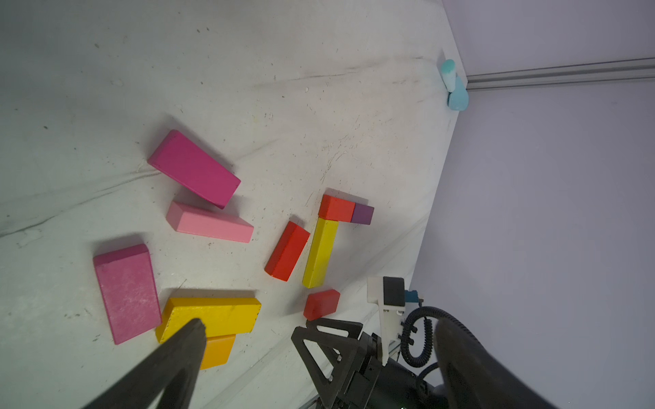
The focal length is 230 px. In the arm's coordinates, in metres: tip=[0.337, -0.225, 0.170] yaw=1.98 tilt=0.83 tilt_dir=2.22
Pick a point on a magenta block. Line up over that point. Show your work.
Magenta block: at (124, 267)
Going straight down, the gripper lands at: (205, 238)
Error right in the picture ~ -0.048 m
Error up in the picture ~ -0.008 m
Picture right, in the arm's axes = (cos(yaw), sin(yaw)) = (cos(1.98), sin(1.98)) = (-0.398, 0.917)
Picture up, in the arm's axes = (-sin(yaw), cos(yaw)) = (-0.917, -0.398)
Move = error right * picture right + error up * picture up = -0.048 * (-0.398, 0.917) + (-0.008) * (-0.917, -0.398) = (0.026, -0.041) m
Goal = tip + move = (0.337, -0.225) + (0.026, -0.041) = (0.363, -0.266) m
Length of the move = sqrt(0.026**2 + (-0.041)**2) = 0.049 m
Lined up to begin with (within 0.02 m)? 0.049 >= 0.02, so no
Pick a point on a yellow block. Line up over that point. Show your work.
Yellow block: at (326, 226)
Going straight down, the gripper lands at: (205, 238)
Error right in the picture ~ 0.154 m
Error up in the picture ~ -0.042 m, ignoring height (the point only appears above the landing spot because of the viewpoint)
Picture right, in the arm's axes = (cos(yaw), sin(yaw)) = (cos(1.98), sin(1.98)) = (-0.398, 0.917)
Picture up, in the arm's axes = (-sin(yaw), cos(yaw)) = (-0.917, -0.398)
Move = error right * picture right + error up * picture up = 0.154 * (-0.398, 0.917) + (-0.042) * (-0.917, -0.398) = (-0.023, 0.158) m
Goal = tip + move = (0.337, -0.225) + (-0.023, 0.158) = (0.314, -0.067) m
Length of the move = sqrt((-0.023)**2 + 0.158**2) = 0.160 m
Lined up to begin with (within 0.02 m)? 0.160 >= 0.02, so no
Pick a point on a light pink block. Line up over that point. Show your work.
Light pink block: at (192, 220)
Going straight down, the gripper lands at: (205, 238)
Error right in the picture ~ -0.007 m
Error up in the picture ~ 0.015 m
Picture right, in the arm's axes = (cos(yaw), sin(yaw)) = (cos(1.98), sin(1.98)) = (-0.398, 0.917)
Picture up, in the arm's axes = (-sin(yaw), cos(yaw)) = (-0.917, -0.398)
Move = error right * picture right + error up * picture up = -0.007 * (-0.398, 0.917) + 0.015 * (-0.917, -0.398) = (-0.011, -0.012) m
Goal = tip + move = (0.337, -0.225) + (-0.011, -0.012) = (0.326, -0.237) m
Length of the move = sqrt((-0.011)**2 + (-0.012)**2) = 0.016 m
Lined up to begin with (within 0.02 m)? 0.016 < 0.02, so yes
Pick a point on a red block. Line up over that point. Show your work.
Red block: at (285, 256)
Going straight down, the gripper lands at: (205, 238)
Error right in the picture ~ 0.085 m
Error up in the picture ~ -0.055 m
Picture right, in the arm's axes = (cos(yaw), sin(yaw)) = (cos(1.98), sin(1.98)) = (-0.398, 0.917)
Picture up, in the arm's axes = (-sin(yaw), cos(yaw)) = (-0.917, -0.398)
Move = error right * picture right + error up * picture up = 0.085 * (-0.398, 0.917) + (-0.055) * (-0.917, -0.398) = (0.017, 0.100) m
Goal = tip + move = (0.337, -0.225) + (0.017, 0.100) = (0.354, -0.125) m
Length of the move = sqrt(0.017**2 + 0.100**2) = 0.101 m
Lined up to begin with (within 0.02 m)? 0.101 >= 0.02, so no
